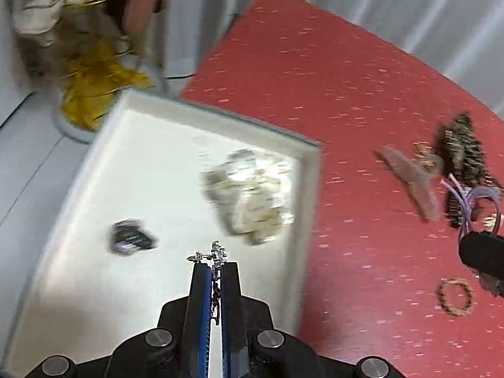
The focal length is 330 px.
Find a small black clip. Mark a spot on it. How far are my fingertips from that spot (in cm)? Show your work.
Where the fingertips would meet: at (216, 275), depth ≈ 13.1 cm
Small black clip: at (131, 237), depth ≈ 26.2 cm
Ahead = object depth − fingertip depth = 26.2 − 13.1 = 13.1 cm
Right of the fingertips ≈ -6.9 cm
Down from the fingertips ≈ 0.4 cm
Straight-line distance = √(ahead² + right² + down²) = √(13.1² + (-6.9)² + 0.4²) = 14.8 cm
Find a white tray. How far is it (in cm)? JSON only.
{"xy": [300, 191], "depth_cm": 32.5}
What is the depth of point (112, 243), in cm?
26.1
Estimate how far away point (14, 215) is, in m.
0.816
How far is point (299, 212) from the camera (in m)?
0.311
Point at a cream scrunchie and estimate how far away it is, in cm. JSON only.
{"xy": [254, 196], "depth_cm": 26.9}
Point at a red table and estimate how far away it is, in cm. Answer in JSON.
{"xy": [402, 99], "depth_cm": 43.8}
